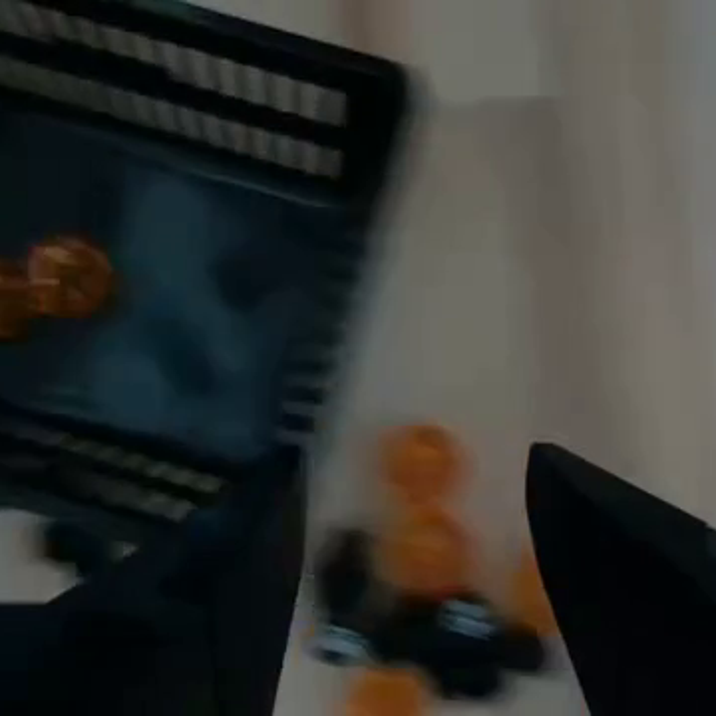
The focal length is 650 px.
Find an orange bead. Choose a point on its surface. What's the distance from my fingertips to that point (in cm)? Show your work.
Where the fingertips would meet: at (417, 472), depth ~ 10.9 cm
Orange bead: at (422, 450), depth ~ 18.0 cm
Ahead = object depth - fingertip depth = 18.0 - 10.9 = 7.1 cm
Right of the fingertips ~ 0.8 cm
Down from the fingertips ~ 0.6 cm
Total distance = sqrt(ahead**2 + right**2 + down**2) = sqrt(7.1**2 + 0.8**2 + 0.6**2) = 7.2 cm
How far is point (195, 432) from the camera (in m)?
0.18
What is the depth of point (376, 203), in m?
0.14
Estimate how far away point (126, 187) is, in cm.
18.8
